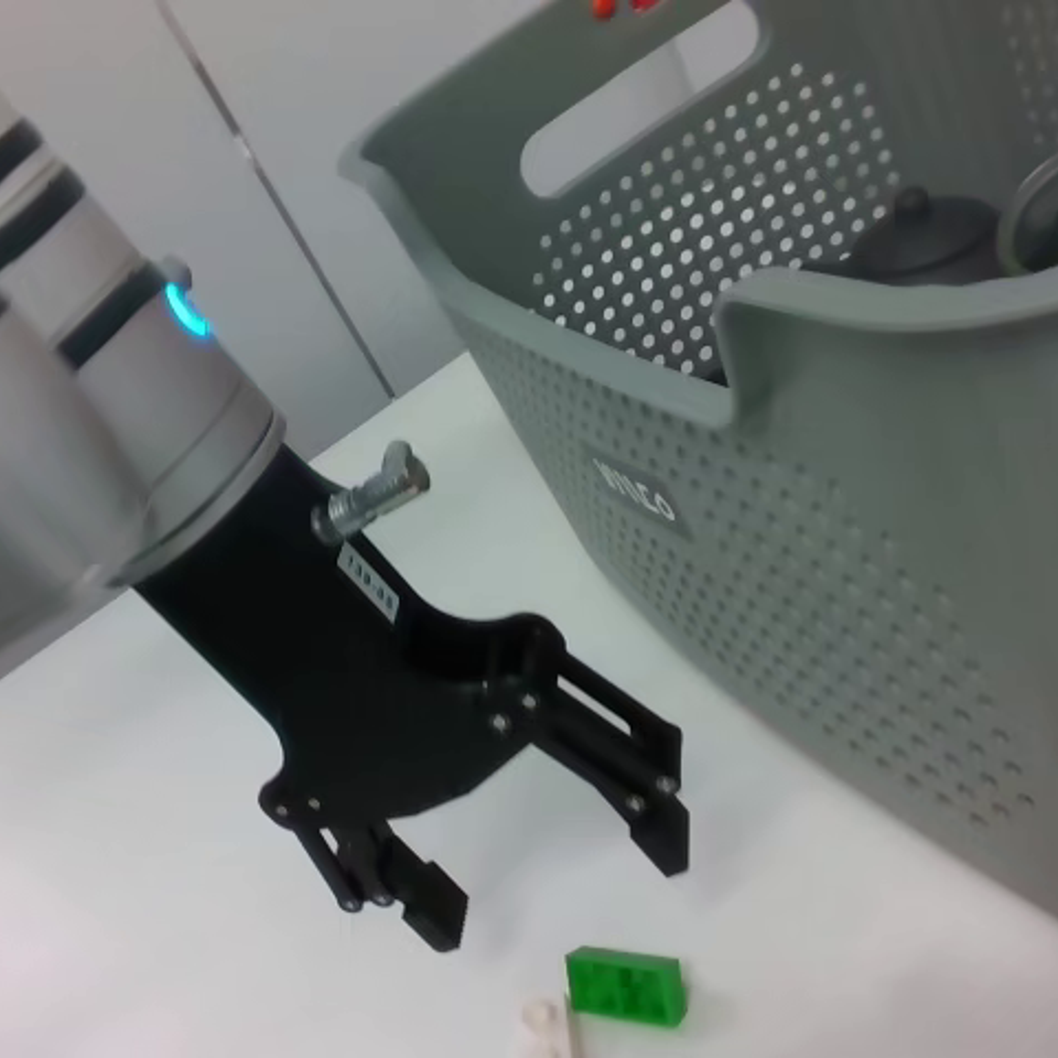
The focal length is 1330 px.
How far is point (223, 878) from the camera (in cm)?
50.9
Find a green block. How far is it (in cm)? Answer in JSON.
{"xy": [622, 986], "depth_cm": 36.6}
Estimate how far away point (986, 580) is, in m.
0.247
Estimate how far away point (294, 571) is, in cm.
30.3
